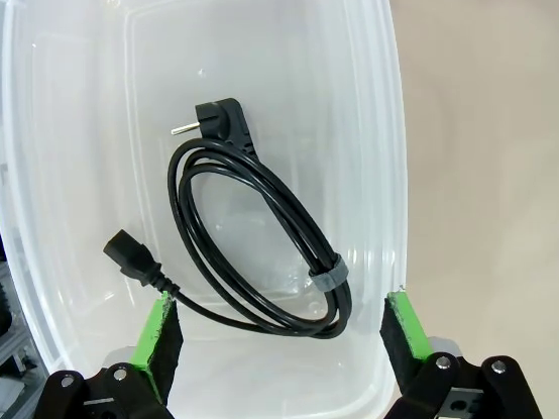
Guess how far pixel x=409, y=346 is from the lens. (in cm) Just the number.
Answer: 10.7
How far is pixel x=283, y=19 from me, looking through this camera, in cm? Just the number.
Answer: 24.3
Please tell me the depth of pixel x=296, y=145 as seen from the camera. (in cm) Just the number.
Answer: 26.4
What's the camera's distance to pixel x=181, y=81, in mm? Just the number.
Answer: 254
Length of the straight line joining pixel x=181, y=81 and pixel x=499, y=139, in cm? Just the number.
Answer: 25.8
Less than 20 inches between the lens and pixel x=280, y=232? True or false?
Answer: true
